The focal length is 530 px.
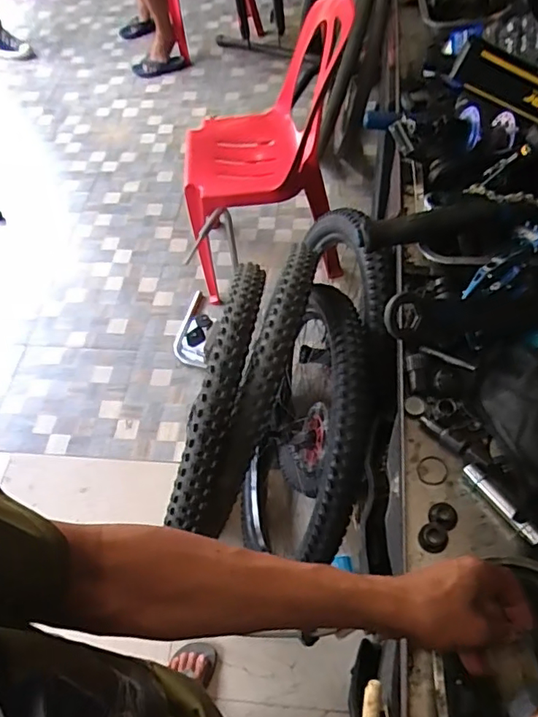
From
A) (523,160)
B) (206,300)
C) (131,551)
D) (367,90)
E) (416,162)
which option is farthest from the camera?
(367,90)

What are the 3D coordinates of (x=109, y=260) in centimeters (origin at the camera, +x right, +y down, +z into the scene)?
(-59.9, -36.1, 210.4)

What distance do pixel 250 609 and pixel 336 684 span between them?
101.9cm

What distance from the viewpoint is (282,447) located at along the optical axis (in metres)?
1.238

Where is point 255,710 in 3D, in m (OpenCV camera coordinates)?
(-0.030, 0.828, 1.182)

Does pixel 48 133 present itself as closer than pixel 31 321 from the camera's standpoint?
No

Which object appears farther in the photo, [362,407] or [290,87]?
[290,87]

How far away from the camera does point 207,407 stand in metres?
0.892

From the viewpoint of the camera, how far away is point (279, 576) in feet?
1.308

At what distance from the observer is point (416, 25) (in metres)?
1.156

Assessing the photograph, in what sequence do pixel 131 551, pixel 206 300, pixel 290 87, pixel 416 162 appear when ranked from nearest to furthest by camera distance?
pixel 131 551, pixel 416 162, pixel 290 87, pixel 206 300

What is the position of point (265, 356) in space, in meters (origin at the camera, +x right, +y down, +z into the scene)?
(-0.004, 0.000, 0.923)

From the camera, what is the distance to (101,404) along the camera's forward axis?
5.699 feet

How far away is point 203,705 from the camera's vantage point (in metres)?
0.479

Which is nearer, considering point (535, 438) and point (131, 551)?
point (131, 551)

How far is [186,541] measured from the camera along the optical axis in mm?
401

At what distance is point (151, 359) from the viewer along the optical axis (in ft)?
5.981

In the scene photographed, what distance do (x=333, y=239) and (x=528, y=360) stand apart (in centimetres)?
75.8

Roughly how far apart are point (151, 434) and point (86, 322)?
0.559 metres

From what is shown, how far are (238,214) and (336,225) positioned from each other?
960mm

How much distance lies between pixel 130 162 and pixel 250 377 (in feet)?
5.997

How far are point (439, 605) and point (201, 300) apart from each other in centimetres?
165.1

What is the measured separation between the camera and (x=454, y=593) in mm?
396
